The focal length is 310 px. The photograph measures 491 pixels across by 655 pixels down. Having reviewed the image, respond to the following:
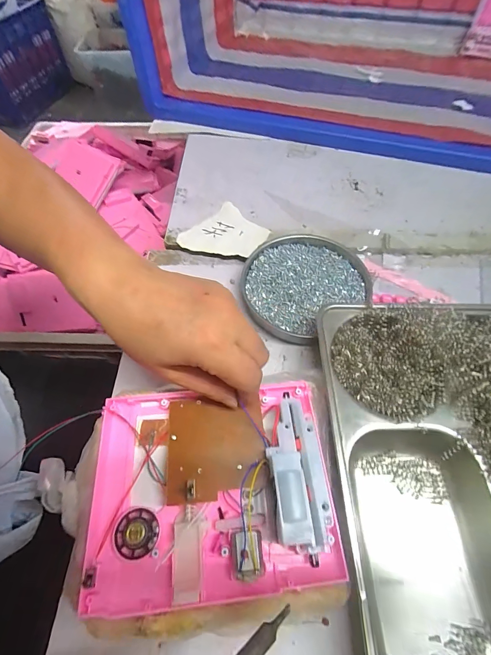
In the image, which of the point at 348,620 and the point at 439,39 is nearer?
the point at 348,620

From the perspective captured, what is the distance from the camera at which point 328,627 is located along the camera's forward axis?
212mm

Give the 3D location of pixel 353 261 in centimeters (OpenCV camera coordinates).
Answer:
(12.4, -7.6, 35.9)

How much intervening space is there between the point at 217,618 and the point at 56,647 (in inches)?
4.72

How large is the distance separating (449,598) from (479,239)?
1.238ft

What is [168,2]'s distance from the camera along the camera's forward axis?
0.492 meters

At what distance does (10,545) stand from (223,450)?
0.596 ft

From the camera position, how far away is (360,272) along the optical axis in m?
0.353

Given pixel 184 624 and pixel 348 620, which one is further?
pixel 348 620

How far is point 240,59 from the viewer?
2.114 feet

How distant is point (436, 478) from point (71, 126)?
1.193m

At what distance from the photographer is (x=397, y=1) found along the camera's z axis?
2.085ft

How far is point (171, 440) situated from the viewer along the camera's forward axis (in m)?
0.237

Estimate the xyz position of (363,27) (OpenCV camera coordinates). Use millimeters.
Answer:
(252, -642, 670)

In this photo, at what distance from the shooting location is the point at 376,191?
1.461ft

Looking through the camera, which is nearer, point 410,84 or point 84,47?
point 410,84

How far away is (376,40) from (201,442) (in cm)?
88.1

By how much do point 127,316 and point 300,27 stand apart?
2.780 feet

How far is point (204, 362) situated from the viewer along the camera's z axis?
19.3 centimetres

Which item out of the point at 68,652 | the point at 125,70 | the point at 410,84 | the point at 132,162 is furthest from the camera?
the point at 125,70

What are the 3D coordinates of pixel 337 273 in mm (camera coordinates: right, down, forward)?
(106, -61, 358)

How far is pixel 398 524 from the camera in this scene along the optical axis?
24.1 centimetres

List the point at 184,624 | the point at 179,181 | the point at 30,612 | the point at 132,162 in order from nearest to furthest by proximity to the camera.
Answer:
the point at 184,624 < the point at 30,612 < the point at 179,181 < the point at 132,162
